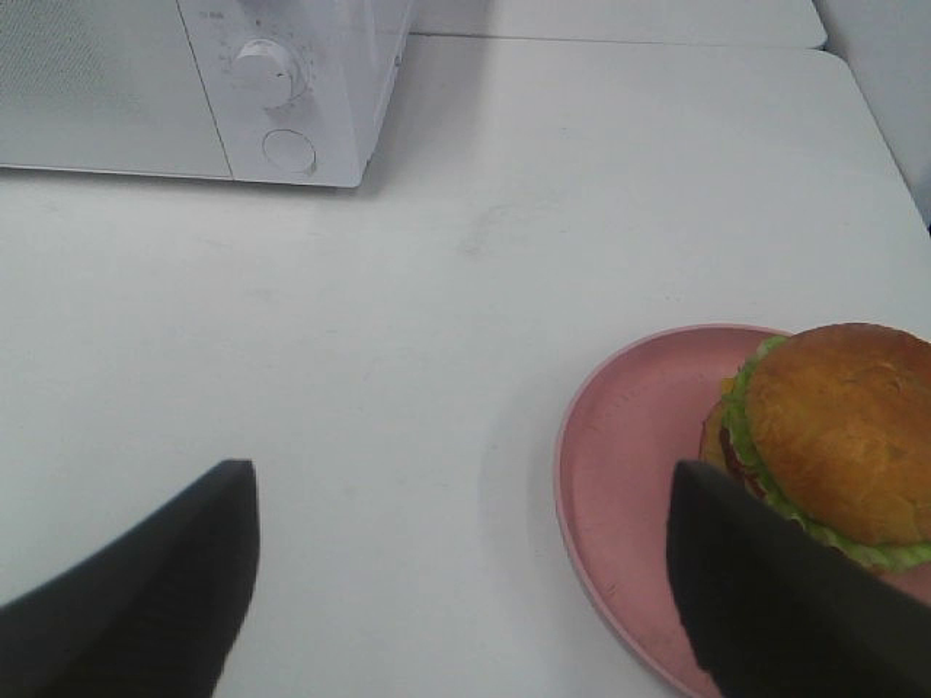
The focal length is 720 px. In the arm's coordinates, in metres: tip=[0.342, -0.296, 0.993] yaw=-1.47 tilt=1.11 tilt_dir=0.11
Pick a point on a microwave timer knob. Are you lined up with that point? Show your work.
Microwave timer knob: pixel (266, 69)
Spot straight below the gripper: below the image
Gap right in the image ~ -0.112 m
Gap up in the image ~ 0.340 m
Image right, in the arm's axes = (cos(yaw), sin(yaw)) = (cos(-1.47), sin(-1.47)) = (0.101, -0.995)
Image up, in the arm's axes = (-sin(yaw), cos(yaw)) = (0.995, 0.101)
Move = gap right * image right + gap up * image up = -0.112 * (0.101, -0.995) + 0.340 * (0.995, 0.101) = (0.327, 0.146) m
Target = tip + move = (0.342, -0.296) + (0.327, 0.146) = (0.669, -0.150) m
Distance to move = sqrt(0.327**2 + 0.146**2) = 0.358 m
Lined up (within 0.02 m)? 0.358 >= 0.02, so no
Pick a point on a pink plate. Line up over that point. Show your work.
Pink plate: pixel (634, 418)
Spot straight below the gripper: below the image
Gap right in the image ~ 0.097 m
Gap up in the image ~ 0.173 m
Image right, in the arm's axes = (cos(yaw), sin(yaw)) = (cos(-1.47), sin(-1.47)) = (0.101, -0.995)
Image up, in the arm's axes = (-sin(yaw), cos(yaw)) = (0.995, 0.101)
Move = gap right * image right + gap up * image up = 0.097 * (0.101, -0.995) + 0.173 * (0.995, 0.101) = (0.182, -0.079) m
Target = tip + move = (0.342, -0.296) + (0.182, -0.079) = (0.524, -0.375) m
Distance to move = sqrt(0.182**2 + (-0.079)**2) = 0.198 m
Lined up to begin with (within 0.02 m)? 0.198 >= 0.02, so no
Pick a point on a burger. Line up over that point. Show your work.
Burger: pixel (819, 422)
Spot straight below the gripper: below the image
Gap right in the image ~ 0.168 m
Gap up in the image ~ 0.136 m
Image right, in the arm's axes = (cos(yaw), sin(yaw)) = (cos(-1.47), sin(-1.47)) = (0.101, -0.995)
Image up, in the arm's axes = (-sin(yaw), cos(yaw)) = (0.995, 0.101)
Move = gap right * image right + gap up * image up = 0.168 * (0.101, -0.995) + 0.136 * (0.995, 0.101) = (0.152, -0.153) m
Target = tip + move = (0.342, -0.296) + (0.152, -0.153) = (0.494, -0.449) m
Distance to move = sqrt(0.152**2 + (-0.153)**2) = 0.216 m
Lined up to begin with (within 0.02 m)? 0.216 >= 0.02, so no
